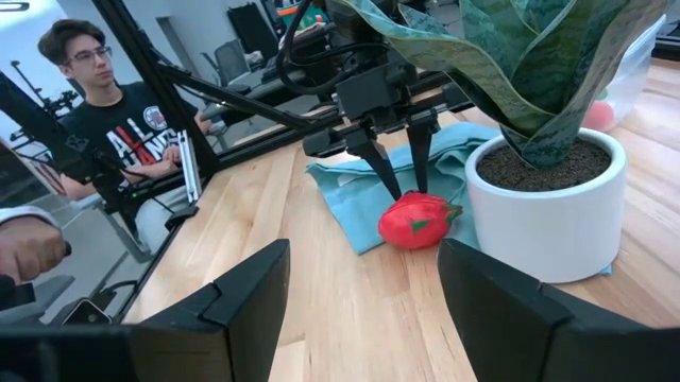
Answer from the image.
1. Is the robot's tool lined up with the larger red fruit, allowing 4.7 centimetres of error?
no
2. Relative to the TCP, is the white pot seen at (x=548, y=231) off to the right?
yes
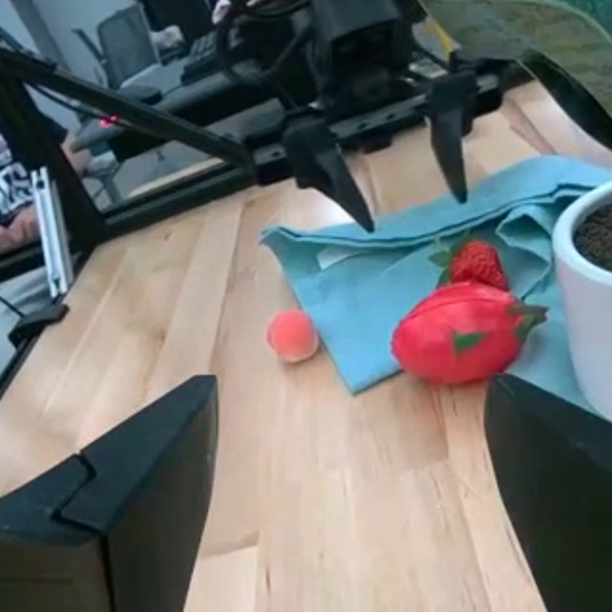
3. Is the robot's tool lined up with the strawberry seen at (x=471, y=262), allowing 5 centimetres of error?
no
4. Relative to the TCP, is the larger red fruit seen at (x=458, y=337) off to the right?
yes
